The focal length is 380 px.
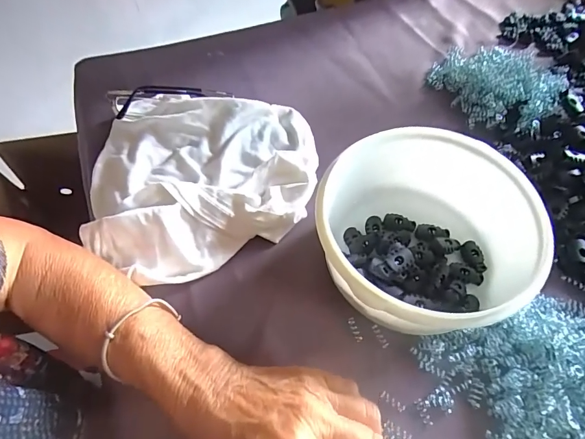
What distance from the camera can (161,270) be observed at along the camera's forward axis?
1.062 ft

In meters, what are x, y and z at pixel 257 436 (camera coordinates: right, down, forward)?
(-0.019, 0.122, 0.211)

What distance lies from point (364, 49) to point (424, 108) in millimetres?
113

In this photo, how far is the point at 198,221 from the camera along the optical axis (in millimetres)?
329

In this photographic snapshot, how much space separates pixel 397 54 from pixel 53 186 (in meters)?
0.712

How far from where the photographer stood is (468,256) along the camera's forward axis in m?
0.324

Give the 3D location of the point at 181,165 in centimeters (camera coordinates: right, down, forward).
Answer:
(-10.4, -5.0, 35.1)

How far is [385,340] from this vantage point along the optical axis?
0.296 meters

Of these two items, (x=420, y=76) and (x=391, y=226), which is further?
(x=420, y=76)

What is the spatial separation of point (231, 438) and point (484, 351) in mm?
195

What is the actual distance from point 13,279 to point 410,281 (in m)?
0.297

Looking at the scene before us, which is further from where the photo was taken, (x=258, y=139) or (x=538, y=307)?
(x=258, y=139)

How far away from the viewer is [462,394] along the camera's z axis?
0.275m

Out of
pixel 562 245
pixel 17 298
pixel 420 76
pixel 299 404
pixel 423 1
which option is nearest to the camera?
pixel 299 404

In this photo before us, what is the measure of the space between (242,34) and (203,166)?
0.245m

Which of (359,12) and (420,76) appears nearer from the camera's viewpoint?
(420,76)

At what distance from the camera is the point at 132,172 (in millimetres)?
342

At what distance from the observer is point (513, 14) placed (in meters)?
0.493

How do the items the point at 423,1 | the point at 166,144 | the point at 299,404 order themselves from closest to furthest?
1. the point at 299,404
2. the point at 166,144
3. the point at 423,1

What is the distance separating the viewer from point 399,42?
1.552ft

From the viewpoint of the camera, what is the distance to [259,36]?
0.498 m

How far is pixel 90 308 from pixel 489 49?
1.691ft

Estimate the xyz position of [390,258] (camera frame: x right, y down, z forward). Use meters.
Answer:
(0.075, 0.030, 0.291)
